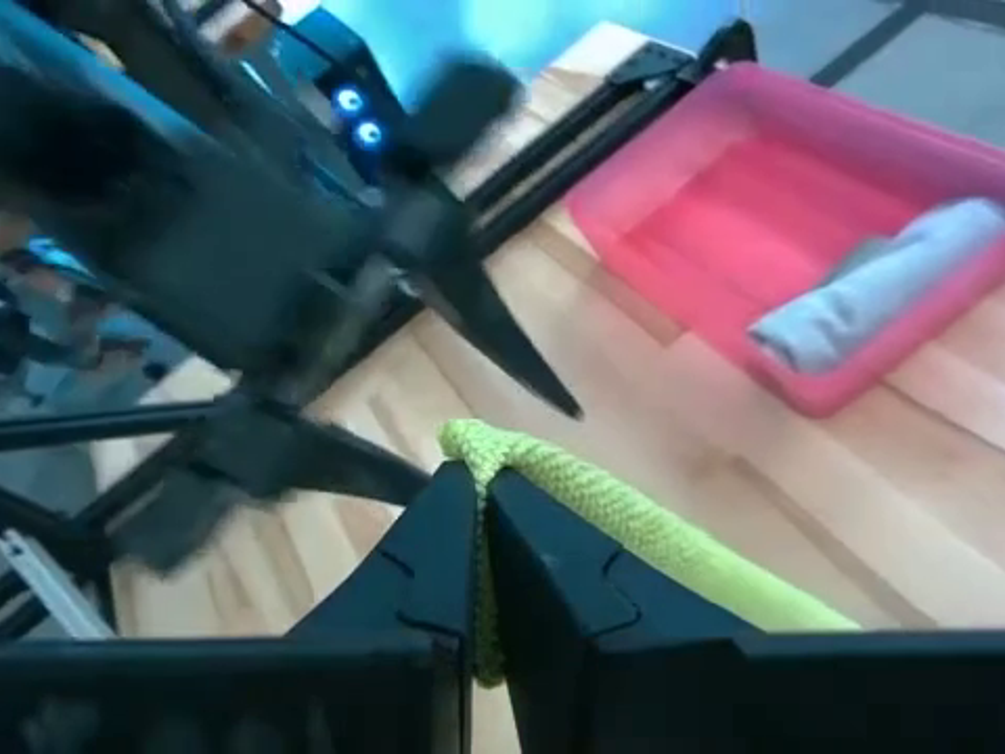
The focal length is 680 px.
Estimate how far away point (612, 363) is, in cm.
53.0
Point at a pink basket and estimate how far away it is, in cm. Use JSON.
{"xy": [706, 200], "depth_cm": 57.1}
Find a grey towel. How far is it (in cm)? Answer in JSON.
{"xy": [903, 273], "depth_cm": 41.1}
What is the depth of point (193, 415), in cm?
59.5
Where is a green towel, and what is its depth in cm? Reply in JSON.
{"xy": [482, 455], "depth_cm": 10.4}
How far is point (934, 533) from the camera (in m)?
0.38
